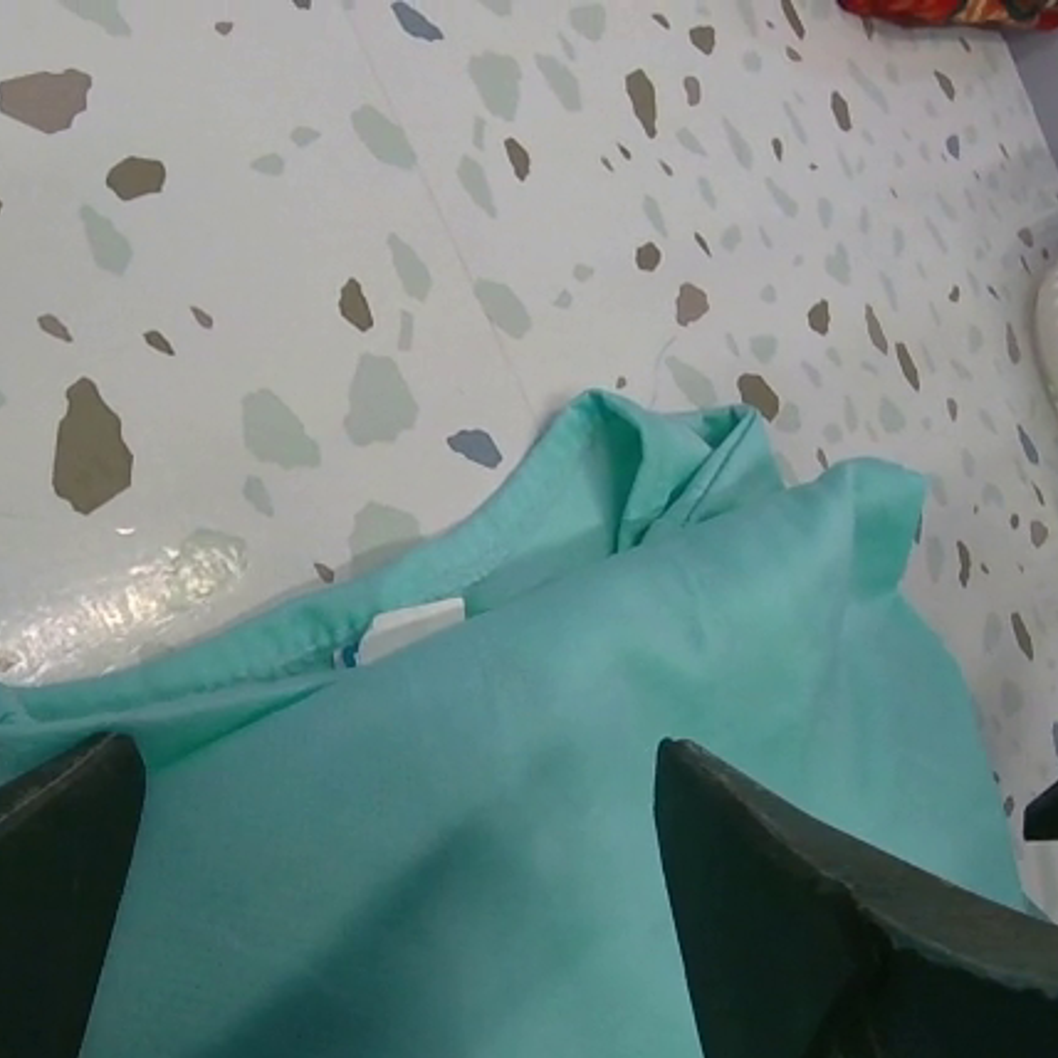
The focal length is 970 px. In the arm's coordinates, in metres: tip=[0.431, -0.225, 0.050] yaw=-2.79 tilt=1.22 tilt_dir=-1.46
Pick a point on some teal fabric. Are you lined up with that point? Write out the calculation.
Teal fabric: pixel (391, 970)
Spot straight below the gripper: (350, 770)
Gap right in the picture: about 0.010 m
Gap up in the picture: about -0.031 m
Picture right, in the arm's axes = (cos(yaw), sin(yaw)) = (cos(-2.79), sin(-2.79)) = (-0.939, -0.344)
Picture up, in the arm's axes = (-sin(yaw), cos(yaw)) = (0.344, -0.939)
Move = gap right * picture right + gap up * picture up = 0.010 * (-0.939, -0.344) + (-0.031) * (0.344, -0.939) = (-0.020, 0.026) m
Target = tip + move = (0.431, -0.225) + (-0.020, 0.026) = (0.411, -0.199) m
Distance to move = sqrt((-0.020)^2 + 0.026^2) = 0.033 m
Lined up (within 0.02 m)? 0.033 >= 0.02, so no
